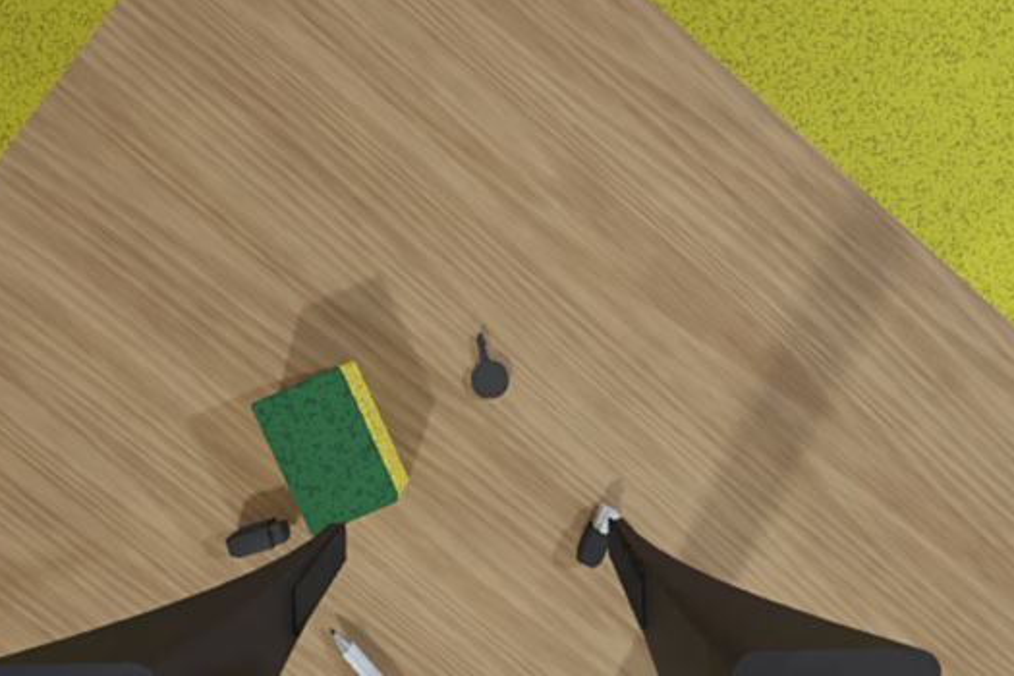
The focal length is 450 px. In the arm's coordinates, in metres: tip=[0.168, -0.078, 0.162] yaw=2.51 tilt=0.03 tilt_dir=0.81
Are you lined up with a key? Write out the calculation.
Key: pixel (489, 373)
Where the gripper would land: (491, 412)
Offset right in the image ≈ -0.001 m
Offset up in the image ≈ 0.028 m
Image right, in the arm's axes = (cos(yaw), sin(yaw)) = (cos(2.51), sin(2.51)) = (-0.807, 0.590)
Image up, in the arm's axes = (-sin(yaw), cos(yaw)) = (-0.590, -0.807)
Move = offset right × image right + offset up × image up = -0.001 × (-0.807, 0.590) + 0.028 × (-0.590, -0.807) = (-0.016, -0.023) m
Goal = tip + move = (0.168, -0.078) + (-0.016, -0.023) = (0.152, -0.101) m
Distance to move = √((-0.016)² + (-0.023)²) = 0.028 m
Lined up (within 0.02 m)? 0.028 ≥ 0.02, so no
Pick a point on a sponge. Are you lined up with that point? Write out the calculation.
Sponge: pixel (331, 447)
Where the gripper would land: (491, 412)
Offset right in the image ≈ -0.098 m
Offset up in the image ≈ -0.011 m
Image right, in the arm's axes = (cos(yaw), sin(yaw)) = (cos(2.51), sin(2.51)) = (-0.807, 0.590)
Image up, in the arm's axes = (-sin(yaw), cos(yaw)) = (-0.590, -0.807)
Move = offset right × image right + offset up × image up = -0.098 × (-0.807, 0.590) + (-0.011) × (-0.590, -0.807) = (0.086, -0.049) m
Goal = tip + move = (0.168, -0.078) + (0.086, -0.049) = (0.254, -0.127) m
Distance to move = √(0.086² + (-0.049)²) = 0.099 m
Lined up (within 0.02 m)? 0.099 ≥ 0.02, so no
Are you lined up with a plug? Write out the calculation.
Plug: pixel (595, 537)
Where the gripper would land: (491, 412)
Offset right in the image ≈ 0.069 m
Offset up in the image ≈ -0.082 m
Image right, in the arm's axes = (cos(yaw), sin(yaw)) = (cos(2.51), sin(2.51)) = (-0.807, 0.590)
Image up, in the arm's axes = (-sin(yaw), cos(yaw)) = (-0.590, -0.807)
Move = offset right × image right + offset up × image up = 0.069 × (-0.807, 0.590) + (-0.082) × (-0.590, -0.807) = (-0.007, 0.107) m
Goal = tip + move = (0.168, -0.078) + (-0.007, 0.107) = (0.161, 0.029) m
Distance to move = √((-0.007)² + 0.107²) = 0.107 m
Lined up (within 0.02 m)? 0.107 ≥ 0.02, so no
